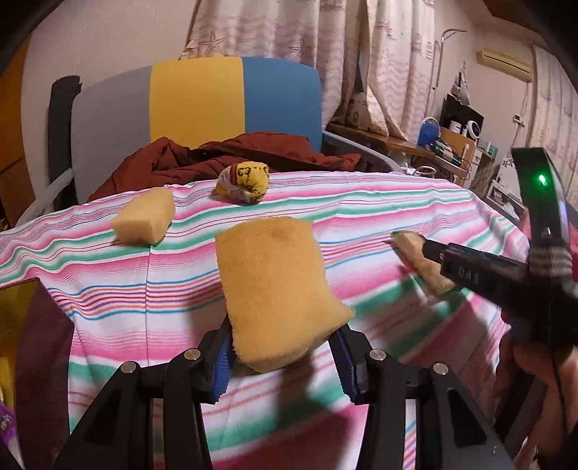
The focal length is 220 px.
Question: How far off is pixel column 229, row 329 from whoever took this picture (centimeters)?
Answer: 9.5 cm

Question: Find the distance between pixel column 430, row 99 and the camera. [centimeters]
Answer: 129.5 cm

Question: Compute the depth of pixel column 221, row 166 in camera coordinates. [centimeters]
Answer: 42.8 cm

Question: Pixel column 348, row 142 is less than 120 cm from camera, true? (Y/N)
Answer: Y

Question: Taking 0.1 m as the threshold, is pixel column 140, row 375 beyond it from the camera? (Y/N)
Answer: N

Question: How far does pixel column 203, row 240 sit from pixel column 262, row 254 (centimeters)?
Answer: 12.5 cm

